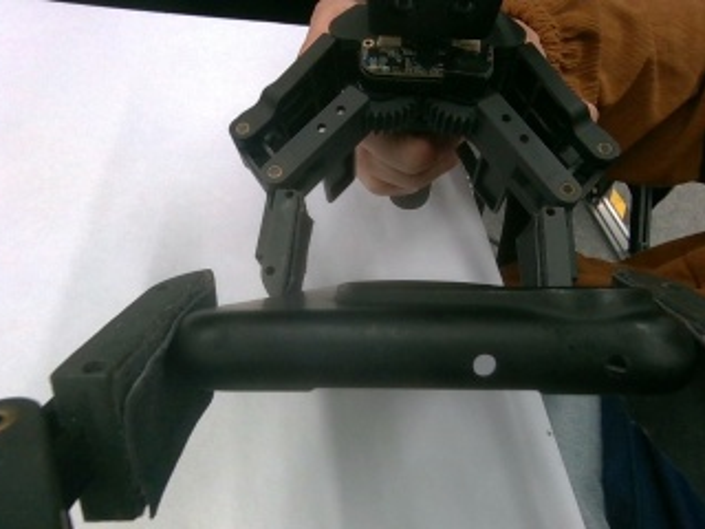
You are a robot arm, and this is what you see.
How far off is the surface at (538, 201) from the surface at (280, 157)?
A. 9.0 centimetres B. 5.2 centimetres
A. 9.0 centimetres
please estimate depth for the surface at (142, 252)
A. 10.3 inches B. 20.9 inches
A. 10.3 inches
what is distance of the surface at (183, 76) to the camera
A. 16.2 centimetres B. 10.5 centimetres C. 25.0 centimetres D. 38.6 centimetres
D. 38.6 centimetres
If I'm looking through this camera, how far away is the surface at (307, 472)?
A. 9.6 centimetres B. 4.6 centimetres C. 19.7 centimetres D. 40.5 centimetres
C. 19.7 centimetres
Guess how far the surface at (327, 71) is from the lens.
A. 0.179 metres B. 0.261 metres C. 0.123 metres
A. 0.179 metres
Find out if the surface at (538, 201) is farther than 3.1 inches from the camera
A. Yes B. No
A. Yes
